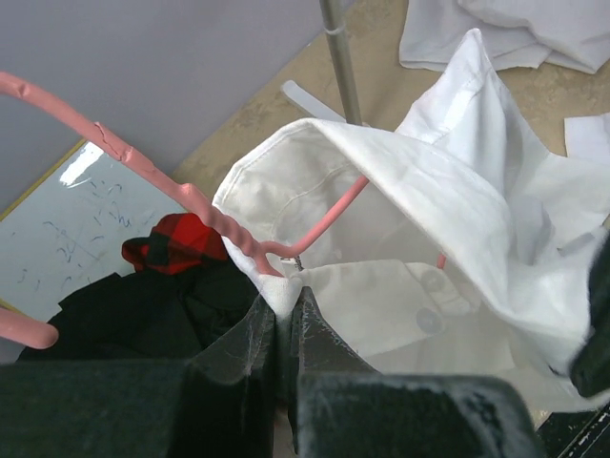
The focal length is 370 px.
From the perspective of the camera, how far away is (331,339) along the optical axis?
0.295ft

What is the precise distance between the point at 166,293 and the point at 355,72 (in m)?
0.527

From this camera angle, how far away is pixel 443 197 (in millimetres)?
131

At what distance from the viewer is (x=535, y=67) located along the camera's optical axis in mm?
609

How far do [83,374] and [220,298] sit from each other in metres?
0.394

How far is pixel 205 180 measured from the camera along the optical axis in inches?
27.17

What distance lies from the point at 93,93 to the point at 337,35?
14.20 inches

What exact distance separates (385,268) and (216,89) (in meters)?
0.586

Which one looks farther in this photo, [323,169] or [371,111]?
[371,111]

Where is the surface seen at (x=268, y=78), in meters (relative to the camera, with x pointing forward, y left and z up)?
(0.735, 0.083, 0.305)

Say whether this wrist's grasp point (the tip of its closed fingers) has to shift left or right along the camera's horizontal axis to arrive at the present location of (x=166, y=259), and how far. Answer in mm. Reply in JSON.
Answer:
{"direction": "left", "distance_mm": 152}

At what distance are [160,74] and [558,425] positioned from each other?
0.747 metres

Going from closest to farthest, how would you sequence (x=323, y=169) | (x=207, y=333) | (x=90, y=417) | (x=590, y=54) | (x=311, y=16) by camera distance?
(x=90, y=417) < (x=323, y=169) < (x=207, y=333) < (x=590, y=54) < (x=311, y=16)

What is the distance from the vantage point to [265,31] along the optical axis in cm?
66.3

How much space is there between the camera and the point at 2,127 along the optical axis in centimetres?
47.5

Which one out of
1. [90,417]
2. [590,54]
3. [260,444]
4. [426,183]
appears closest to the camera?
[90,417]

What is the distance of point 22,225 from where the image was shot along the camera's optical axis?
548 millimetres

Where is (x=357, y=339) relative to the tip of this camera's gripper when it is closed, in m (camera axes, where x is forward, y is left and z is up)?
(0.022, -0.030, -0.024)

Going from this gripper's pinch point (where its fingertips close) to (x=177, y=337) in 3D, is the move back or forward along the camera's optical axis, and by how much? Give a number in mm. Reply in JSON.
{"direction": "forward", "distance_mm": 251}

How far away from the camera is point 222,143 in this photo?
0.710m

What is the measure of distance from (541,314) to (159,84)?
0.625 metres

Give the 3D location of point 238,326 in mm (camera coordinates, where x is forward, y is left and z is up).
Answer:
(100, 19, -25)

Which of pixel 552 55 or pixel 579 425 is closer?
pixel 579 425

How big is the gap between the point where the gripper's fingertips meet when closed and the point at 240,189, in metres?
0.050

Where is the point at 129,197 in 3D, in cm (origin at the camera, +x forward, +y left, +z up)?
(58.7, 28.8, 5.5)

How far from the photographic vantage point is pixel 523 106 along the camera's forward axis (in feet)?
1.999

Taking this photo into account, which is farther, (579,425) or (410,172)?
(579,425)
